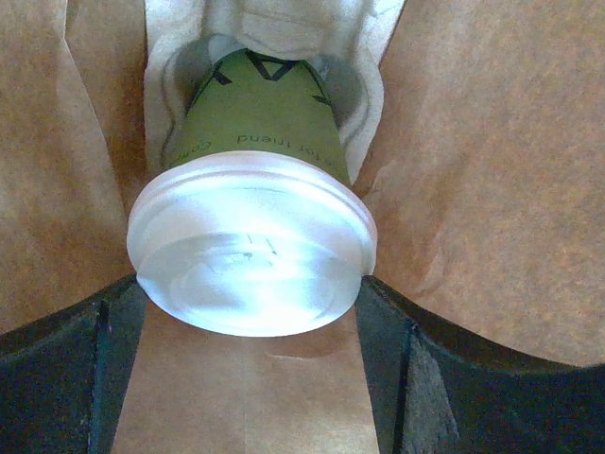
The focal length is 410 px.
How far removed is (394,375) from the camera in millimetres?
104

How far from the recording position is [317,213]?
124 mm

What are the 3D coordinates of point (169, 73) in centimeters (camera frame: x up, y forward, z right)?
(7.5, 19.7, -6.5)

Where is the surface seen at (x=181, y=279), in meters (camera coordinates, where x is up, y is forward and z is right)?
(-0.017, 0.132, -0.040)

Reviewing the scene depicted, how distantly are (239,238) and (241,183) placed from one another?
0.054 feet

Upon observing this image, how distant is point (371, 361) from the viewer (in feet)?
0.41

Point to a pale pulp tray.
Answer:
(163, 76)

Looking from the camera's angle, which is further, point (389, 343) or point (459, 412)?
point (389, 343)

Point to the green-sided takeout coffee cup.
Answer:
(262,118)

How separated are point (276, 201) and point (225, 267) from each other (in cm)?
2.8

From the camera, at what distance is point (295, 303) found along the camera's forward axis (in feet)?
0.47

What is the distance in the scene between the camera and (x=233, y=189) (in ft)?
0.39

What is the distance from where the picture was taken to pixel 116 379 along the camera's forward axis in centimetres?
11.1

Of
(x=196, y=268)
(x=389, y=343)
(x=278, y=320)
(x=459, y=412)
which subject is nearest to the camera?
(x=459, y=412)

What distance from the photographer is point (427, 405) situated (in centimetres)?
8.4

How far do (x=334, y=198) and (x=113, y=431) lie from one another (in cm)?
9.2

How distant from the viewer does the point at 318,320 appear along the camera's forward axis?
149 millimetres
